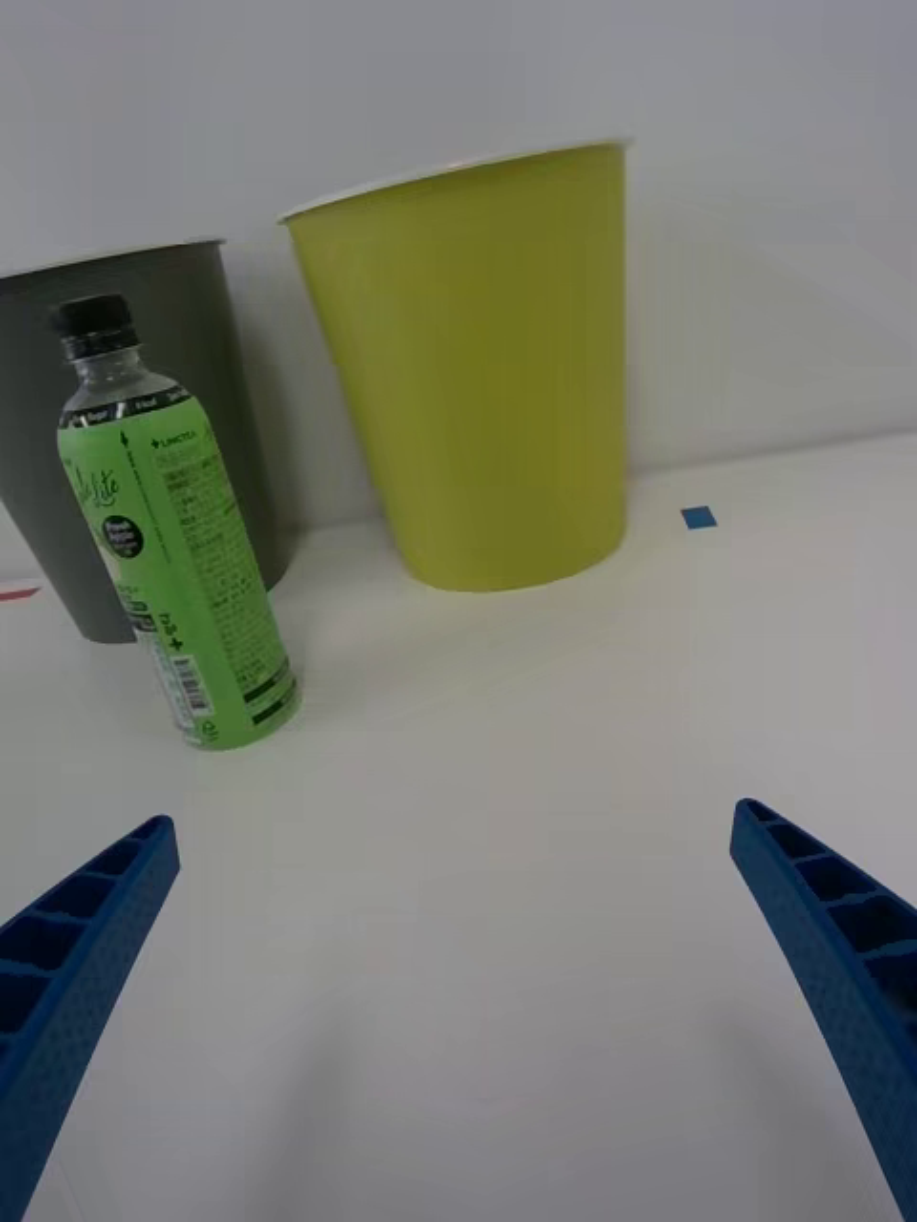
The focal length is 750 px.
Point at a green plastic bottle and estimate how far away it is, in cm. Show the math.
Location: (151, 478)
Opposite edges: (84, 298), (243, 744)
Size in the image = sqrt((243 - 84)^2 + (744 - 298)^2) = 473 px
Real size: about 20.5 cm
Depth = focal length * real size / size in the image = 750 * 20.5 / 473 = 32.5 cm
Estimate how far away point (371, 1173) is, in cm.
18.6
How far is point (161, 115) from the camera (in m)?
0.502
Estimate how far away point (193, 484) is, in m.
0.315
